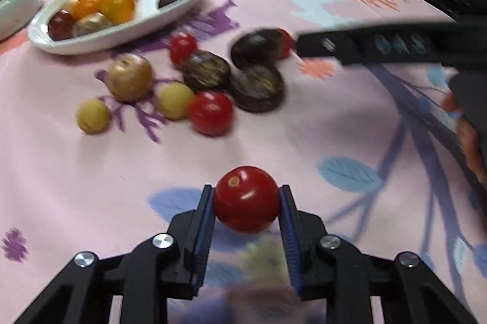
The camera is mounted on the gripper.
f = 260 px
The real-world width of the red cherry tomato near (246,196) is close to 1 inch.
The distance from the camera to the brown round fruit near (129,80) comes out to 7 inches.
The estimated depth of the red cherry tomato near (246,196) from the camera is 4 inches.
